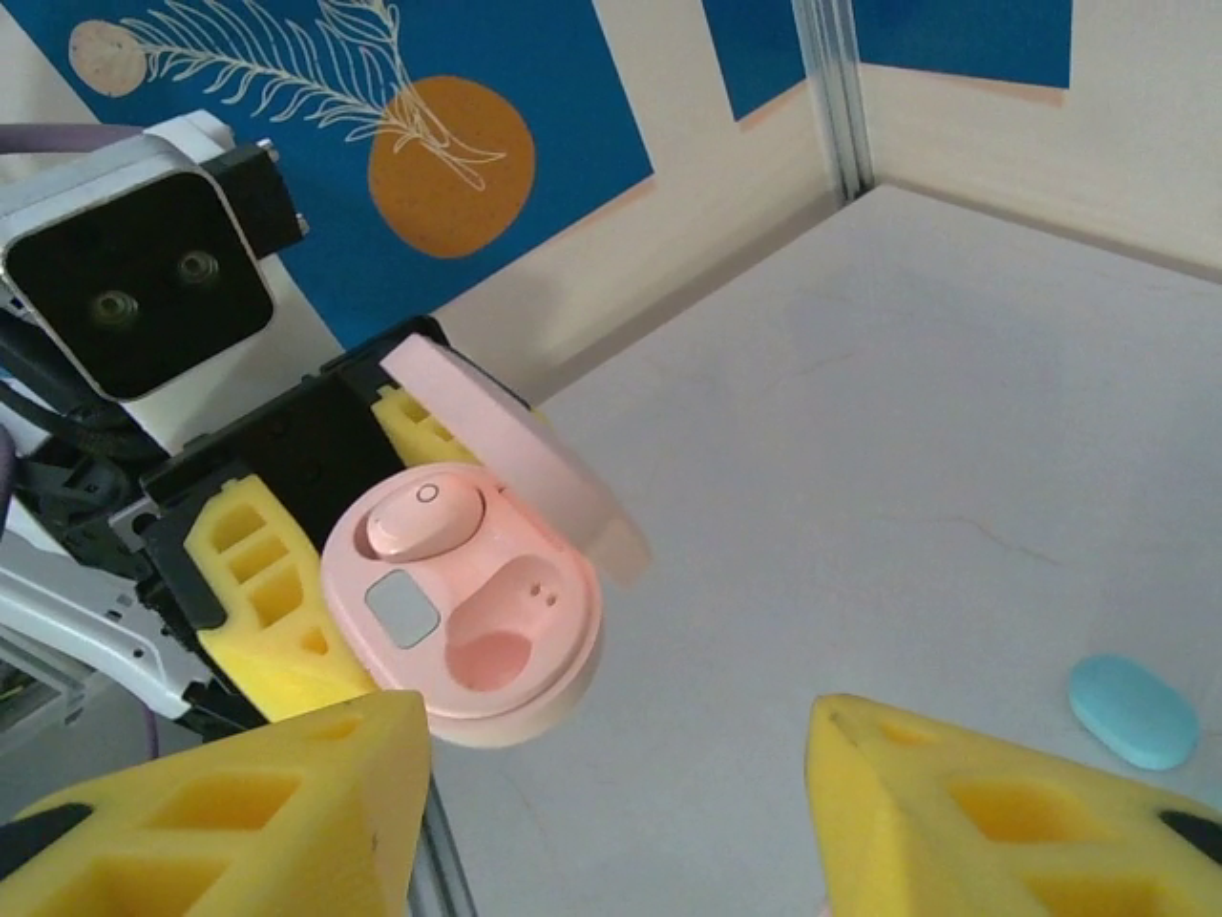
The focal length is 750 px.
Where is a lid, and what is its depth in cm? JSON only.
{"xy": [512, 446], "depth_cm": 11.1}
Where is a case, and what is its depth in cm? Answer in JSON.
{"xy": [468, 619], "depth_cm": 12.4}
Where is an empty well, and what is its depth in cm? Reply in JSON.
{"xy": [487, 656], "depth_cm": 12.1}
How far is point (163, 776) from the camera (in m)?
0.068
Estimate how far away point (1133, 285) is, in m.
0.609
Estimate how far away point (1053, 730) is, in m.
0.408
